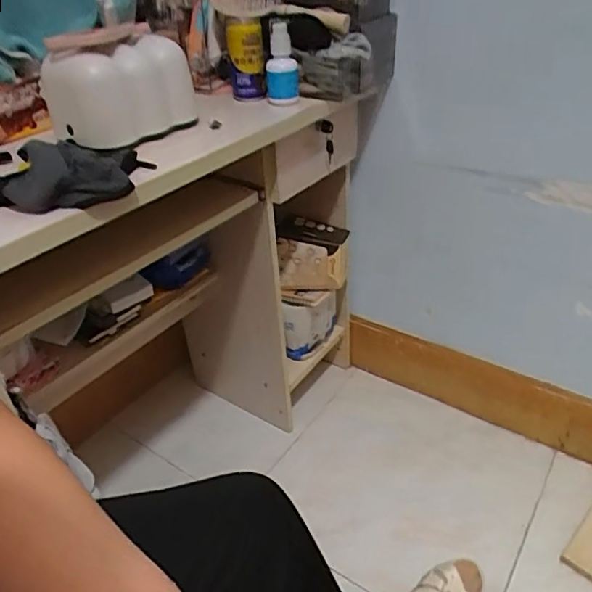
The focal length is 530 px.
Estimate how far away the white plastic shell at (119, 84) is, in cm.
72.7
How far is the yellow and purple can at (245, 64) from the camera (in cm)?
83.8
